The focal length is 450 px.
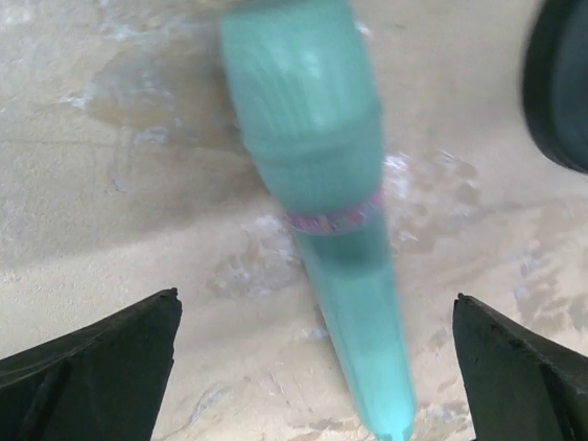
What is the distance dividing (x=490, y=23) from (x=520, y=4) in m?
0.014

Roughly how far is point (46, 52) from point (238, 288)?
0.109 meters

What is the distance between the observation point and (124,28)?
0.144m

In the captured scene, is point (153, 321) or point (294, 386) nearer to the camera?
point (153, 321)

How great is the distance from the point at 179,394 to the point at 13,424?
151 millimetres

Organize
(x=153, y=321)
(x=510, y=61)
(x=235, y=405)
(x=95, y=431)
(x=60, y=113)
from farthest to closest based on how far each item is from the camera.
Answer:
1. (x=235, y=405)
2. (x=510, y=61)
3. (x=60, y=113)
4. (x=153, y=321)
5. (x=95, y=431)

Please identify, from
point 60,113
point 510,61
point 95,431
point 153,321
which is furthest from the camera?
point 510,61

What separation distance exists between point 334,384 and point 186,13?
0.187 meters

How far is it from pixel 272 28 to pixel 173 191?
0.076 m

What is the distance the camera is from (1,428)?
2.85 inches

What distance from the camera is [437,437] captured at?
28.4cm

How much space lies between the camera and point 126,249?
0.583ft

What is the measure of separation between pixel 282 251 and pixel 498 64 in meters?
0.117

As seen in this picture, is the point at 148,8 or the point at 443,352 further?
the point at 443,352

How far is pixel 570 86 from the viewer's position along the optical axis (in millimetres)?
169

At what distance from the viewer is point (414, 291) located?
8.66 inches

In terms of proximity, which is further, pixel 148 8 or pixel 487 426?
pixel 148 8

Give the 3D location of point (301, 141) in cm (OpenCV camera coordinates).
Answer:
(0.2, -2.3, 13.0)

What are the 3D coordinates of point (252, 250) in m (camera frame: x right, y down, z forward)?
(-0.017, 0.012, 0.190)

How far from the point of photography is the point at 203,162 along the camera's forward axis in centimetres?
16.8

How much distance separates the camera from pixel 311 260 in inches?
6.63

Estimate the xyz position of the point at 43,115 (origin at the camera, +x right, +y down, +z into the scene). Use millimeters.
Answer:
(-79, -33, 151)

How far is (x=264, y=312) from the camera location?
0.206 m
